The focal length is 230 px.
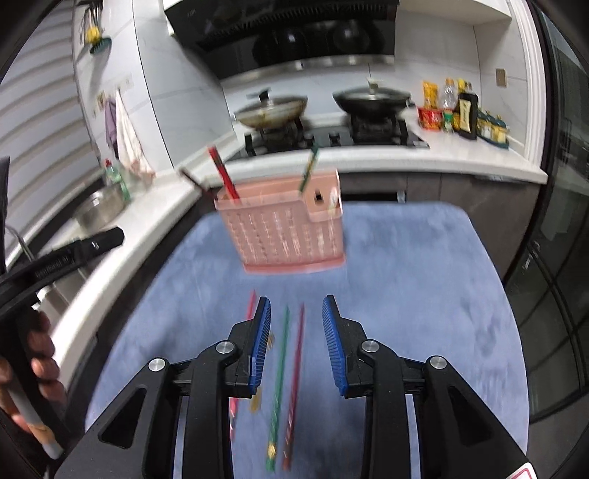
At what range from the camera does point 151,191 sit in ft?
2.600

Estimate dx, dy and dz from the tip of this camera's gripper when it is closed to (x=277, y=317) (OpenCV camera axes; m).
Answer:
(-0.030, 0.068, 0.200)

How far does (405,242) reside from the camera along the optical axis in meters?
0.393

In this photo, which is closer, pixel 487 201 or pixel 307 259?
pixel 307 259

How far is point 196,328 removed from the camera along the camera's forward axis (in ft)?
1.101

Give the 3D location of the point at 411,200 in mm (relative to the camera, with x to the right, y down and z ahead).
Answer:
(381, -155, 677)

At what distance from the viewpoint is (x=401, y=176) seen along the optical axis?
629 millimetres

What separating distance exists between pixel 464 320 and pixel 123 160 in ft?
3.668

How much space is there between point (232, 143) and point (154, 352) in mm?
1079

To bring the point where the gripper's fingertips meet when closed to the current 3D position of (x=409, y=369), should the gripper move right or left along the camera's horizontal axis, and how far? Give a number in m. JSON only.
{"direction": "right", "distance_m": 0.040}

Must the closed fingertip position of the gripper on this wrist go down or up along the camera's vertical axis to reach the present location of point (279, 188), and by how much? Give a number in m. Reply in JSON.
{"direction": "up", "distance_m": 0.132}

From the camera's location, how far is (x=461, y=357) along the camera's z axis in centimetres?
21.4

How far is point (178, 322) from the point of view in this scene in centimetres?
34.7

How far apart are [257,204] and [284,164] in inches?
16.23

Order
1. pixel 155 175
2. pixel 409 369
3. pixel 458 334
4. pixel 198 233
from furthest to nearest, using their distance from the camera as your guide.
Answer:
pixel 155 175, pixel 198 233, pixel 458 334, pixel 409 369

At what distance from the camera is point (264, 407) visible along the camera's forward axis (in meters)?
0.227

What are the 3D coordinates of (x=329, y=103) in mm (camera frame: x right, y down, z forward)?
(171, -740, 993)

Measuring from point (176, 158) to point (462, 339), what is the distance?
3.248ft

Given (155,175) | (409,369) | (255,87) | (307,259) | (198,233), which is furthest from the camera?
(255,87)

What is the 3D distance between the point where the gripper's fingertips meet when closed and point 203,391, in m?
0.080

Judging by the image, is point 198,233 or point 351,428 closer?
point 351,428

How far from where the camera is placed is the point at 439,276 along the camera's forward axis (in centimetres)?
32.0

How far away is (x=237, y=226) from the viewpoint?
0.346 m

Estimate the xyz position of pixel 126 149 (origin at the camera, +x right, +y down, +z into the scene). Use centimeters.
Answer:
(-64.5, -37.5, 63.0)

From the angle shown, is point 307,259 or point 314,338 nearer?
point 314,338

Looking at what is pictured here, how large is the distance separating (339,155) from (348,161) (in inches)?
1.64

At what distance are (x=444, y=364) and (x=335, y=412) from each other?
211 mm
